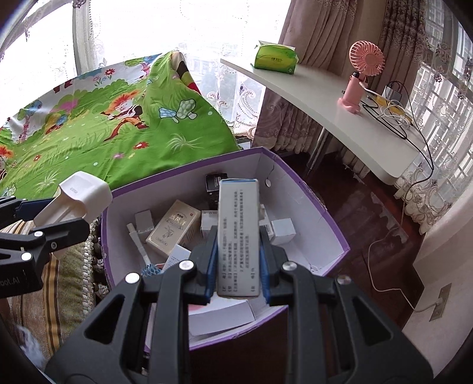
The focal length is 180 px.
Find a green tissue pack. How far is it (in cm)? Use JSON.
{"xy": [274, 59], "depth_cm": 45.0}
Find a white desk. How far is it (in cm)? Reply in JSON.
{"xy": [339, 112], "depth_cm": 32.5}
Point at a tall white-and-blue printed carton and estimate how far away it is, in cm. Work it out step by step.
Position in the image: (239, 236)
Opposite edges: (217, 238), (259, 238)
Size in the image = 259 - 217 = 42 px
True size ≈ 2.4 cm
Depth = focal length * true size / size in the image = 180 * 2.4 / 42 = 10.3 cm
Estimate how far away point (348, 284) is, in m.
0.060
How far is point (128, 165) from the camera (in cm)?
27.0
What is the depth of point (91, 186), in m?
0.114
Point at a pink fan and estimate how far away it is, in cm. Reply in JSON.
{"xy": [359, 77], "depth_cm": 29.5}
